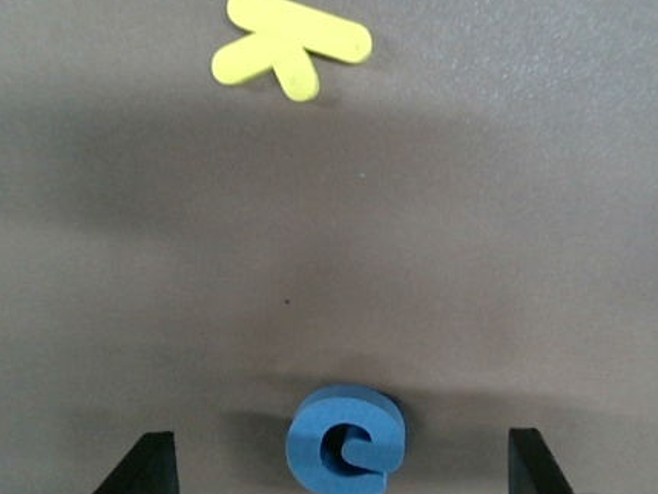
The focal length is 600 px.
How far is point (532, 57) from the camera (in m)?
0.142
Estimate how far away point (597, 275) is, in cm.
15.4
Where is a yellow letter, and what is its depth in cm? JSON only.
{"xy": [292, 43], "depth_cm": 13.5}
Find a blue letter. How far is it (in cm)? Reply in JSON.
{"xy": [345, 442], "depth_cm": 15.7}
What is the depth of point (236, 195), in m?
0.150
